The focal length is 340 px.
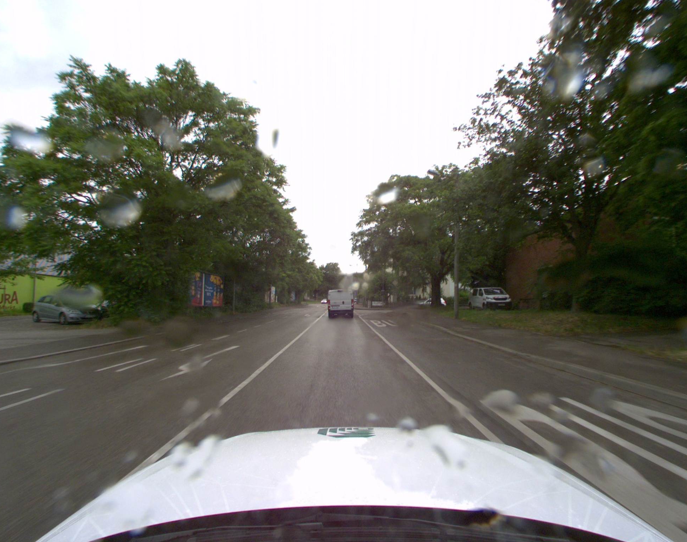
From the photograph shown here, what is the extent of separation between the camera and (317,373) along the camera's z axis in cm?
689

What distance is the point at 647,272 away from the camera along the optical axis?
45.9 feet

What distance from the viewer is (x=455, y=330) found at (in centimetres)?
1468

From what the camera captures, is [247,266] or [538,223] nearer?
[538,223]

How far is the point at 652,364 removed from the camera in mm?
6834

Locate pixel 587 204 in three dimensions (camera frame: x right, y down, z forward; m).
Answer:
(10.95, -2.92, 15.79)

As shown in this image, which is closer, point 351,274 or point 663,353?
point 663,353

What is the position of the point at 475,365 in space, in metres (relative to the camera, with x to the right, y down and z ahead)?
(2.99, 2.13, 7.69)

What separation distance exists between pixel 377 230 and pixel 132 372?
25.2 meters

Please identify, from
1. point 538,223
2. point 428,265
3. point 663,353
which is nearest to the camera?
point 663,353

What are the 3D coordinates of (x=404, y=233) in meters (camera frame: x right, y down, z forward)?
(5.03, -3.02, 28.76)

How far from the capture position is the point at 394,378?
6.48 m

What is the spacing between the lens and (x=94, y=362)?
8364 millimetres

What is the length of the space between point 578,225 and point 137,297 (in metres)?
21.6

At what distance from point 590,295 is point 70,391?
1801 cm

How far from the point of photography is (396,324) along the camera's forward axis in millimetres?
19815

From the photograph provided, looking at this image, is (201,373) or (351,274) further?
(351,274)

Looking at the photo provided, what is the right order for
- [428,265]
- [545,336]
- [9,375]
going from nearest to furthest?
[9,375] < [545,336] < [428,265]

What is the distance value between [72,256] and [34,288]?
21321 millimetres

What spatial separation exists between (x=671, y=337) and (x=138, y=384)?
14.0 m

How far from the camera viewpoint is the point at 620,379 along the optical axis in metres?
5.59

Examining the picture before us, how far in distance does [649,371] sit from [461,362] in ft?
11.0

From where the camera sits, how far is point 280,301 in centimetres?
5995
